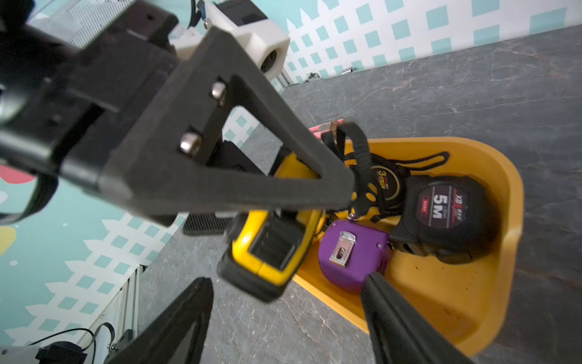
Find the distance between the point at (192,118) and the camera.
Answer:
Looks like 6.7 centimeters.
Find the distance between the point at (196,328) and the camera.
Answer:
Looks like 8.2 centimeters.
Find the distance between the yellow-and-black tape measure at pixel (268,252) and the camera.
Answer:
Looks like 8.2 centimeters.
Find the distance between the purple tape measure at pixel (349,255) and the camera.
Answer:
Looks like 21.0 centimeters.
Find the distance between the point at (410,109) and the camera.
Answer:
Looks like 31.4 centimeters.
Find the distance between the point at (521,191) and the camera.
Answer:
Looks like 13.0 centimeters.
